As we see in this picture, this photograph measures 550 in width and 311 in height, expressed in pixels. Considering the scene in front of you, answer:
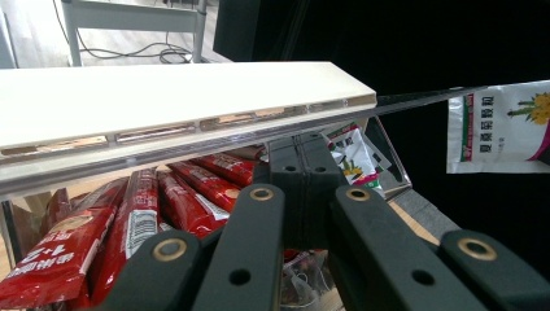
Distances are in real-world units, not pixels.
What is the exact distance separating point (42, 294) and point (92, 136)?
7.1cm

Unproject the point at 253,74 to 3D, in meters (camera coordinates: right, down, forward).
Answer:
(-0.017, -0.064, 0.220)

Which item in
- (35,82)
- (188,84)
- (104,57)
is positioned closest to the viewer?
(35,82)

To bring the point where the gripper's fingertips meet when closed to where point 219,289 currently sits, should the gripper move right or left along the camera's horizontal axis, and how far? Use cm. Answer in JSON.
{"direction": "left", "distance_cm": 1.9}

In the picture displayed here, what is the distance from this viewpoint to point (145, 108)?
0.152 m

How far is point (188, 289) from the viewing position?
2.11 inches

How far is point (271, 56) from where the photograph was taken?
67.97 inches

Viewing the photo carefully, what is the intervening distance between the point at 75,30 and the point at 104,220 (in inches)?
72.52

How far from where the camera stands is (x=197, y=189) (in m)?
0.168

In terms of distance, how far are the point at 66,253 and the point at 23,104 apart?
0.081 metres

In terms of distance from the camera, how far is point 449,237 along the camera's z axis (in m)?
0.061

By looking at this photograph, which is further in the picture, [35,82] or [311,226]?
[35,82]

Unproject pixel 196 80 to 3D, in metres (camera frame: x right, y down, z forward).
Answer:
(-0.053, -0.050, 0.188)

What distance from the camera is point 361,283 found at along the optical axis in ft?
0.215

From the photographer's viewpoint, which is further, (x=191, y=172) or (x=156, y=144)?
(x=191, y=172)

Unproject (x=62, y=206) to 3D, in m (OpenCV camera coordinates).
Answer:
(-0.120, 0.029, 0.158)

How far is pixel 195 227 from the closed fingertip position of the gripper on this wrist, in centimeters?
5.0

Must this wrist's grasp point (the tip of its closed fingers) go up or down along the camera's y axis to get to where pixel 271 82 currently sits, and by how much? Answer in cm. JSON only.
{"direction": "up", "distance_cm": 5.9}

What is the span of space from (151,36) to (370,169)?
250.8 cm

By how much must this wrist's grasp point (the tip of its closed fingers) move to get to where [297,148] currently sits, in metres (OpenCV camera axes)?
(-0.001, -0.005, 0.002)

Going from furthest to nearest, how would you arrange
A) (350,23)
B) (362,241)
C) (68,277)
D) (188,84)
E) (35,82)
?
(350,23) > (188,84) > (35,82) > (68,277) > (362,241)

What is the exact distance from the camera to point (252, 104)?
18.6 cm

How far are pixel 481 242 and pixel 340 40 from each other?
4.555 feet

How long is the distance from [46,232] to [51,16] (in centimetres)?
268.1

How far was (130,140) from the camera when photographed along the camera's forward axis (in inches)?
5.56

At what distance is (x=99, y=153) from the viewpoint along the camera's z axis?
0.133 meters
